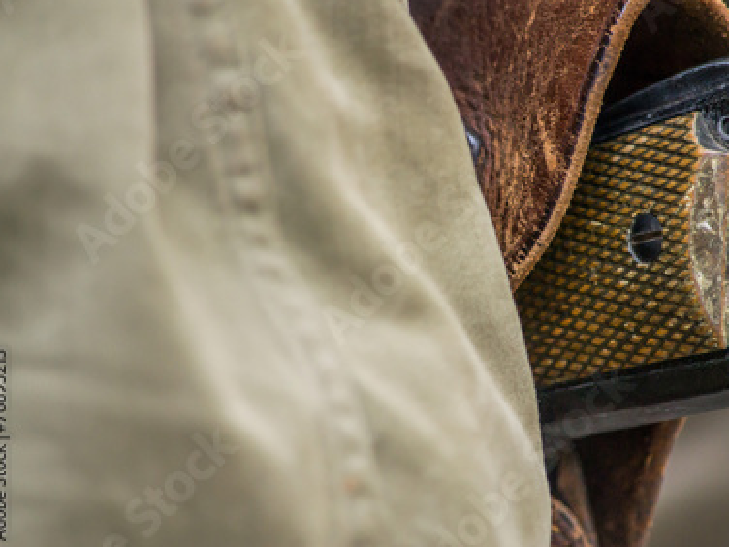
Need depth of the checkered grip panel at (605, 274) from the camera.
21.0 cm or so.
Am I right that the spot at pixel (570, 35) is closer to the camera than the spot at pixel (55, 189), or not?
no
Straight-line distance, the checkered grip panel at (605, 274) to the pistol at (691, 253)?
That's roughly 1.6 cm.
